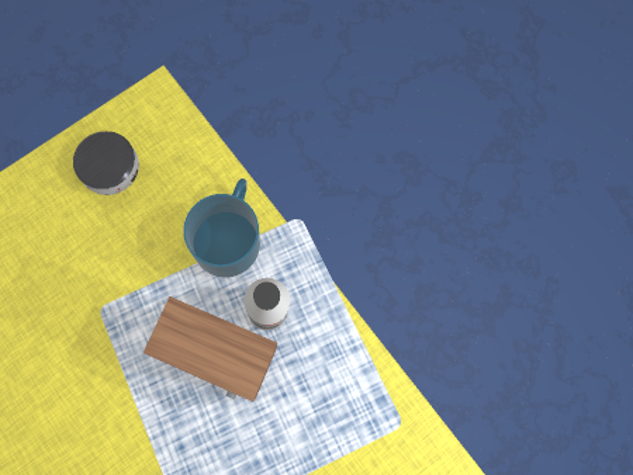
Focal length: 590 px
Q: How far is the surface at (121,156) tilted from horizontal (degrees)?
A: 0 deg
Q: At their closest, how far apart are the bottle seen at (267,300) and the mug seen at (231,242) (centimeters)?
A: 3.4 cm
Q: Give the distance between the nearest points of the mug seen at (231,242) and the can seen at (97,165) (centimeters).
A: 11.3 cm
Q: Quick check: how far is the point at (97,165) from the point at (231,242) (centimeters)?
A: 21.0 cm
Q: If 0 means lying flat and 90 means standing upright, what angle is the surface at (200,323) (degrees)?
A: 0 deg
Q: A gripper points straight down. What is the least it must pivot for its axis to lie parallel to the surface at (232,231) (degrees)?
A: 90 deg
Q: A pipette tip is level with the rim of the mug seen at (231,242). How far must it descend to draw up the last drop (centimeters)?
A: 7.4 cm
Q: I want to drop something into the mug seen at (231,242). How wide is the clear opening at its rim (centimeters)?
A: 8.9 cm
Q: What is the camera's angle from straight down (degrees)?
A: 14 deg
